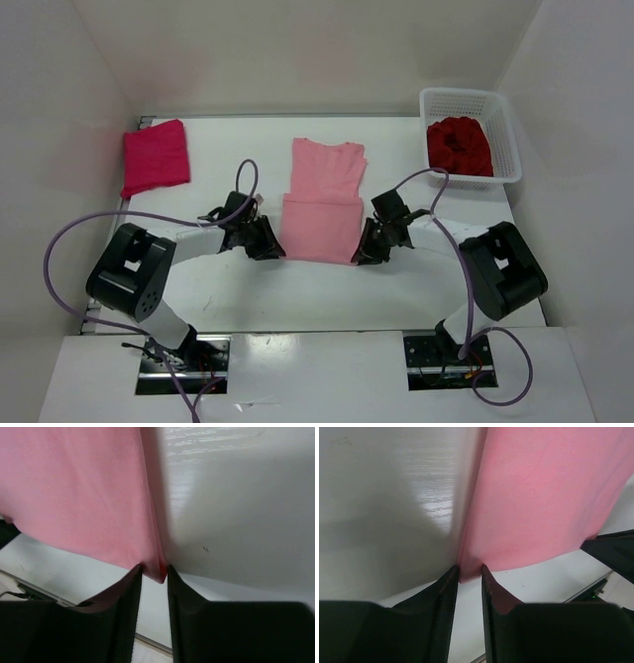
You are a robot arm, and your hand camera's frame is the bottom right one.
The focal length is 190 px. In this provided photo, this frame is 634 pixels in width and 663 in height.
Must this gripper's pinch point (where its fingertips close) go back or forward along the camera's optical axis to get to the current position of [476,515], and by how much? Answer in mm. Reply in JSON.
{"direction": "back", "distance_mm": 21}

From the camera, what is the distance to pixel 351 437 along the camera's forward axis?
71mm

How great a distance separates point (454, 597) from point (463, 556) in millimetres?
30

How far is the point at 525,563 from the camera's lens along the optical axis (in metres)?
0.204

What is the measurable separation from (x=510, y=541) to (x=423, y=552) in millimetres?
77

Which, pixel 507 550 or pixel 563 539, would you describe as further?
pixel 563 539

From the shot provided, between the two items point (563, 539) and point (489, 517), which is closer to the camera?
point (489, 517)

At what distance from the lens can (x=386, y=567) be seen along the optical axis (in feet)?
0.361

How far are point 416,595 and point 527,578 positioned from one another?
16.9 cm

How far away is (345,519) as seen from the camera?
84 millimetres

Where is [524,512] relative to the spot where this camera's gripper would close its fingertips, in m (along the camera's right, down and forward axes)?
(0.045, -0.044, 0.007)

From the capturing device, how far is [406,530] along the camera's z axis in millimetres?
105

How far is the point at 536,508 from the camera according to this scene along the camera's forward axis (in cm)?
16.3

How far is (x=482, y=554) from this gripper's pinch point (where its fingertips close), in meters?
0.015

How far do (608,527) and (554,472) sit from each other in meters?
0.216

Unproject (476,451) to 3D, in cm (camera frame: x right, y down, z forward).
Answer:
(0.0, -5.1, 10.3)

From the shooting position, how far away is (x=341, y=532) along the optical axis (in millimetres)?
86

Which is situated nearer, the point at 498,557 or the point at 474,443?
the point at 474,443

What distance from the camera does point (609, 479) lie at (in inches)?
8.26

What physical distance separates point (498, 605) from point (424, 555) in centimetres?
6.5

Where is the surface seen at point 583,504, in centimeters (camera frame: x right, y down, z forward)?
(11.5, -4.5, 20.7)

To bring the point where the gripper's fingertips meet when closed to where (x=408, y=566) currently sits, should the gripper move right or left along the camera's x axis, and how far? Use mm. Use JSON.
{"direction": "left", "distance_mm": 36}

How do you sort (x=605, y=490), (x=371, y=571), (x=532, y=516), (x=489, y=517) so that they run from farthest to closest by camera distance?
(x=605, y=490) → (x=532, y=516) → (x=489, y=517) → (x=371, y=571)

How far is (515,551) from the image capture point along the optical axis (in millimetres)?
179

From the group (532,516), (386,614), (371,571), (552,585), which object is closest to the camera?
(386,614)

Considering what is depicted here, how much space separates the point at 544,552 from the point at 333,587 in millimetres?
190

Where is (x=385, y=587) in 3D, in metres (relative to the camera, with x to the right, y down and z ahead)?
(-0.056, 0.025, 0.118)
